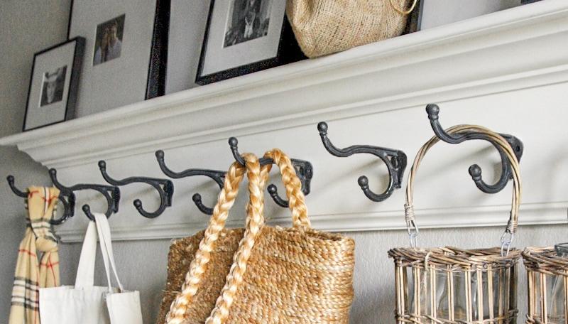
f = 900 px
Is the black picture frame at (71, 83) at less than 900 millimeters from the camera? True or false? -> false
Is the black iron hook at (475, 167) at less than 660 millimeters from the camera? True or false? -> false
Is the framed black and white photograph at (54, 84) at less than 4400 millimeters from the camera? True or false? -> true
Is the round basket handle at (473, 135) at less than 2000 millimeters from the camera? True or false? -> true
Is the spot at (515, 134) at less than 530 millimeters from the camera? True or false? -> false
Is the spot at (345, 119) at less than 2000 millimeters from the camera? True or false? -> true
